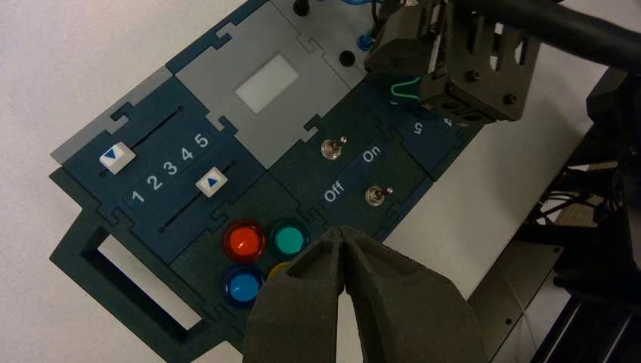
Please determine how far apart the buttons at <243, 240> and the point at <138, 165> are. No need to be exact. Approximately 4 inches.
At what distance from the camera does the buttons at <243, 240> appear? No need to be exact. Looks like 9 inches.
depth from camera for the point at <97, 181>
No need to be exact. Its depth is about 9 inches.
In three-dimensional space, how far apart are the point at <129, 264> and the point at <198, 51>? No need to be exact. About 7 inches apart.
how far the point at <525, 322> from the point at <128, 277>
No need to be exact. Straight line: 21 inches.
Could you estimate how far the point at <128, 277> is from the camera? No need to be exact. It's roughly 10 inches from the lens.
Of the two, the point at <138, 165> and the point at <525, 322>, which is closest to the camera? Pretty sure it's the point at <138, 165>.
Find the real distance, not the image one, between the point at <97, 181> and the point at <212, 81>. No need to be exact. About 4 inches apart.
